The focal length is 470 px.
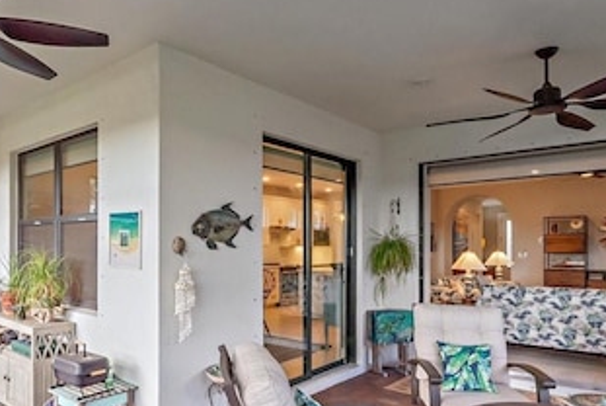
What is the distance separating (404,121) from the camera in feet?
19.0

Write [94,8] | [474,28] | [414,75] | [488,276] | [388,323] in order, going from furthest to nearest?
1. [488,276]
2. [388,323]
3. [414,75]
4. [474,28]
5. [94,8]

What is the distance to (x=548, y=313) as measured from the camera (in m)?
6.25

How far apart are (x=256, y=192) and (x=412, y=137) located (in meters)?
2.74

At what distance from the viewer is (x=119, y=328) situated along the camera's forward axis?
3.54 meters

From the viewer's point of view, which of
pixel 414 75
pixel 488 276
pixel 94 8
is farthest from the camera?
pixel 488 276

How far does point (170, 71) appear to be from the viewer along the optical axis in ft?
11.3

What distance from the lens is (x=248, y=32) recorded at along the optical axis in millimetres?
3273

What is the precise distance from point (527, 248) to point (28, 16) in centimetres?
1047

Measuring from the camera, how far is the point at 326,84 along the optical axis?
441 centimetres

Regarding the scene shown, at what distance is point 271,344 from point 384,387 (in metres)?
1.35

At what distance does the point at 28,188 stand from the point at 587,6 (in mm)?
5268

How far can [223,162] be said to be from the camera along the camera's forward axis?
3.86 m

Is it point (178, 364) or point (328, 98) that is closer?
point (178, 364)

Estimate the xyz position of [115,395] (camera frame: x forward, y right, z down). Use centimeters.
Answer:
(320, -138, 140)

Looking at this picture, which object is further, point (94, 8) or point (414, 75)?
point (414, 75)

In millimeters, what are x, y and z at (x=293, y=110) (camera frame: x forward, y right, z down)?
(4711, -137, -896)

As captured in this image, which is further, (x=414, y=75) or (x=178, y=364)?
(x=414, y=75)

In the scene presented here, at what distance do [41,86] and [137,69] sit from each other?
50.2 inches

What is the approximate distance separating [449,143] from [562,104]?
7.59 feet

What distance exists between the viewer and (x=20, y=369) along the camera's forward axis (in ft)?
12.2

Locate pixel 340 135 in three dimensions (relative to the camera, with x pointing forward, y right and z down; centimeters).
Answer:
(547, 37, -74)

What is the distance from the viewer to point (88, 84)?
157 inches
